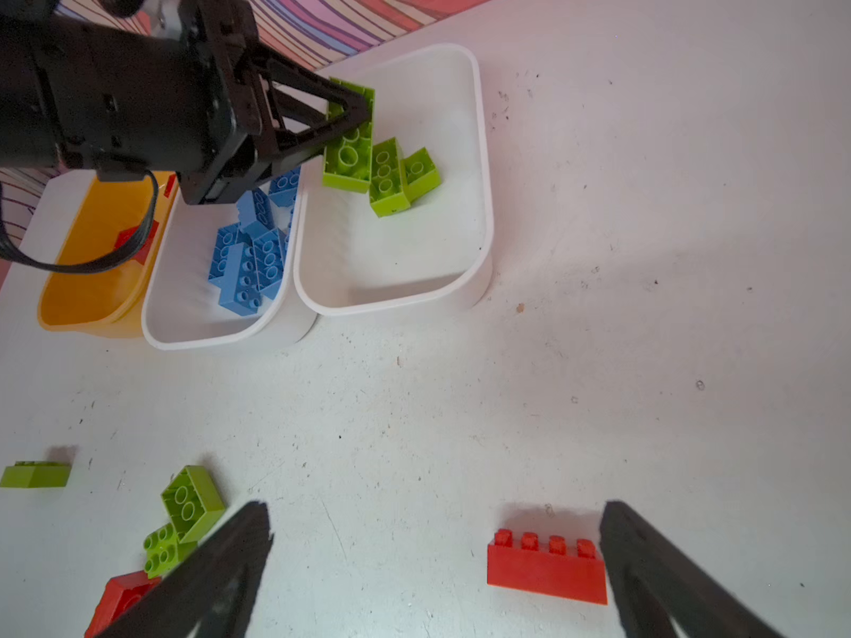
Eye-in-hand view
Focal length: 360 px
Question: How far ahead of your fingertips is the red brick, counting only the way the gripper faces (cm)? Return JSON.
Answer: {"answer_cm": 5.8}

Question: how much the gripper must go left-right, up-down and front-back for touching the loose lime bricks (cm)? Return JSON. Count right and up and forward as positive.
Answer: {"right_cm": -20.5, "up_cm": -19.3, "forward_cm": 13.5}

Question: What would it take, sideways and vertically, for the arm to point at the red brick (cm)? Return JSON. Positive means right and up.
Answer: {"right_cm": 6.7, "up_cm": -12.2}

